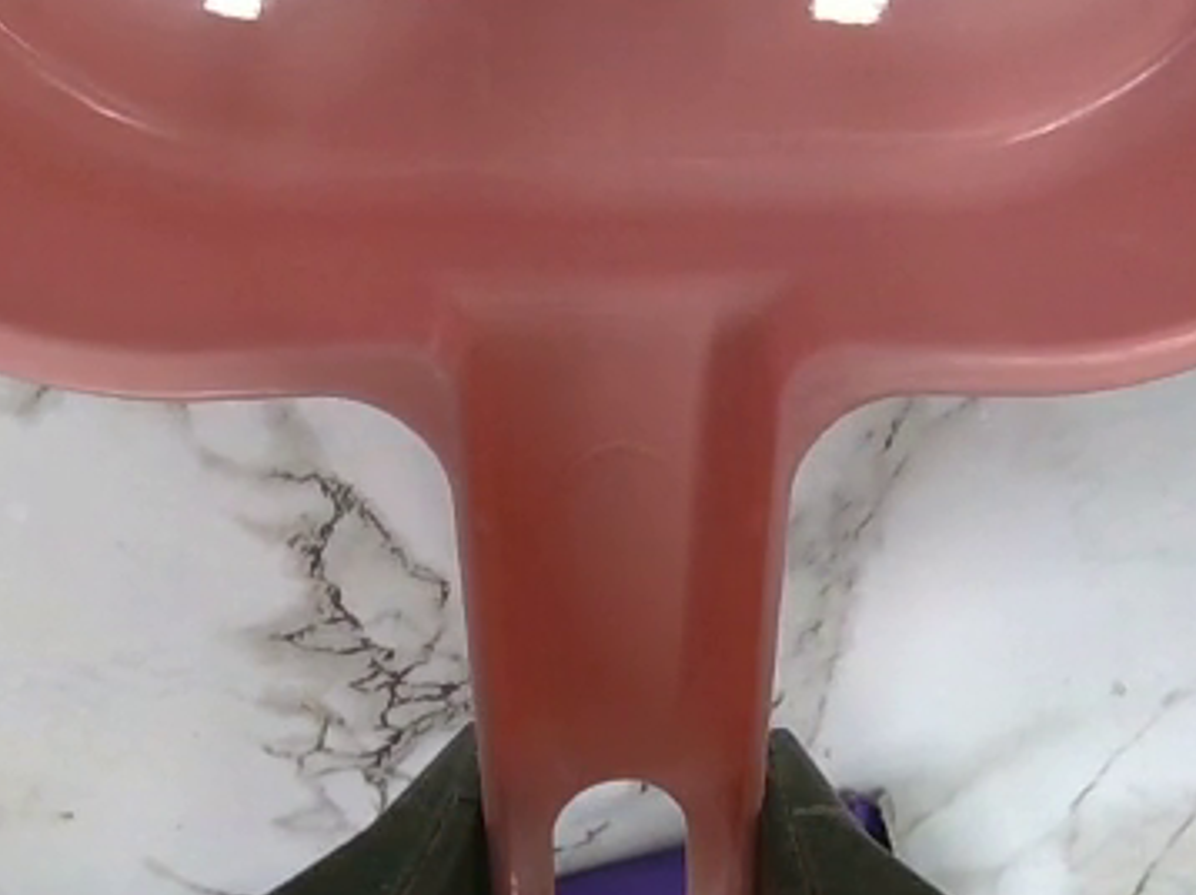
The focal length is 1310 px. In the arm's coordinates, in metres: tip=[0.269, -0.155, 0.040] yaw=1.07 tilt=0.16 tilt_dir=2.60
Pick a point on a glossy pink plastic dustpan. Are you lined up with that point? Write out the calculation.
Glossy pink plastic dustpan: pixel (1050, 85)
Where the gripper would land: (634, 758)
Gap right in the picture ≈ 0.038 m
Gap up in the picture ≈ 0.070 m
Picture right, in the arm's axes = (cos(yaw), sin(yaw)) = (cos(1.07), sin(1.07)) = (0.480, 0.877)
Picture up, in the arm's axes = (-sin(yaw), cos(yaw)) = (-0.877, 0.480)
Move = gap right × picture right + gap up × picture up = 0.038 × (0.480, 0.877) + 0.070 × (-0.877, 0.480) = (-0.043, 0.067) m
New position = tip + move = (0.269, -0.155) + (-0.043, 0.067) = (0.226, -0.088) m
Distance to move = √((-0.043)² + 0.067²) = 0.080 m
Lined up (within 0.02 m)? 0.080 ≥ 0.02, so no
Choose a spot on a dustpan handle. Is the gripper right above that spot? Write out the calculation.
Dustpan handle: pixel (619, 475)
Where the gripper would land: (634, 758)
Gap right in the picture ≈ 0.000 m
Gap up in the picture ≈ 0.051 m
Picture right, in the arm's axes = (cos(yaw), sin(yaw)) = (cos(1.07), sin(1.07)) = (0.480, 0.877)
Picture up, in the arm's axes = (-sin(yaw), cos(yaw)) = (-0.877, 0.480)
Move = gap right × picture right + gap up × picture up = 0.000 × (0.480, 0.877) + 0.051 × (-0.877, 0.480) = (-0.045, 0.024) m
New position = tip + move = (0.269, -0.155) + (-0.045, 0.024) = (0.224, -0.131) m
Distance to move = √((-0.045)² + 0.024²) = 0.051 m
Lined up (within 0.02 m)? 0.051 ≥ 0.02, so no
